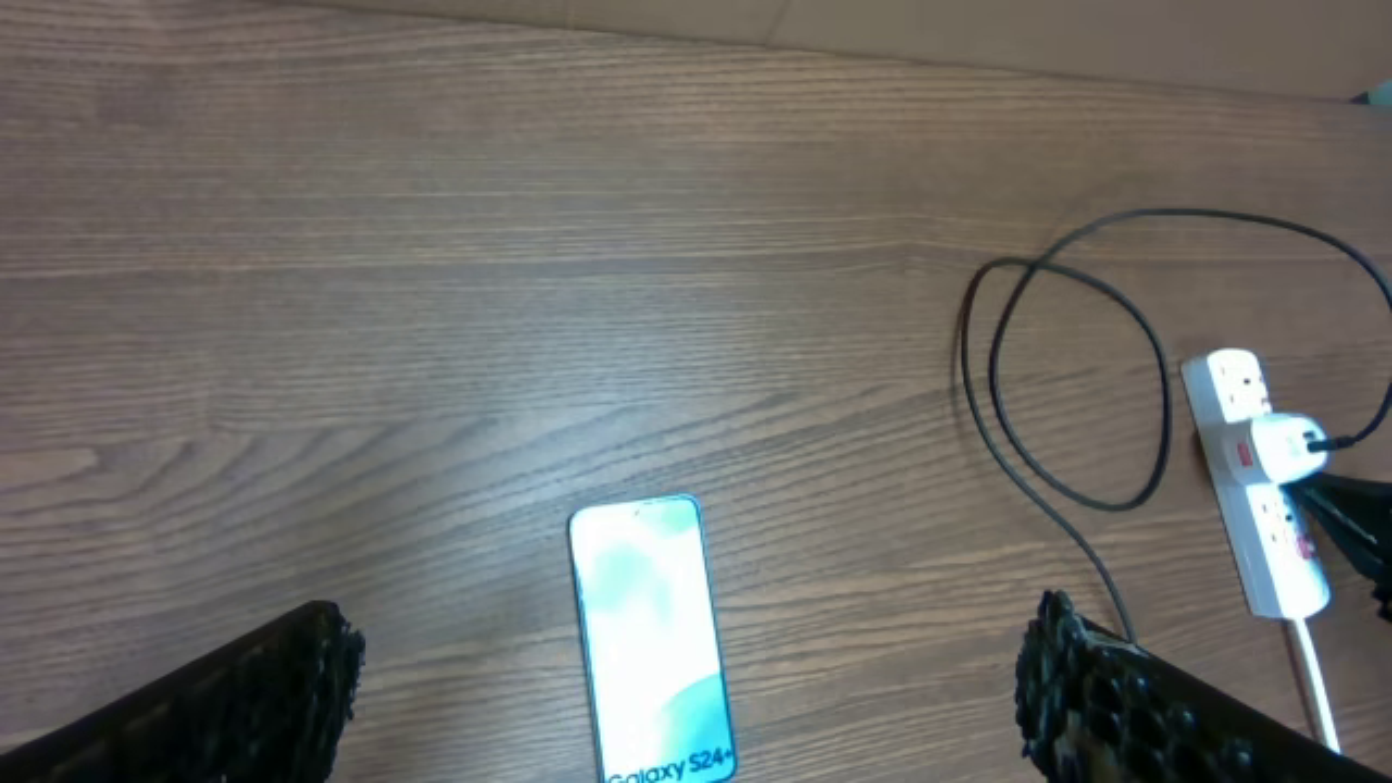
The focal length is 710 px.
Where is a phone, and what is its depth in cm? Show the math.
Location: (660, 699)
Endpoints: (586, 653), (716, 636)
Size in pixels = √((716 − 586)² + (653 − 636)²) = 131 px
Real size ≈ 7.3 cm
Depth = focal length × real size / size in pixels = 710 × 7.3 / 131 = 39.6 cm
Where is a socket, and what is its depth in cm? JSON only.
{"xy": [1225, 381], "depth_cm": 54.9}
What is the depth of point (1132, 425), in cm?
54.7
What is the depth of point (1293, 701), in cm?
54.1
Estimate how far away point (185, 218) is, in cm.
37.1
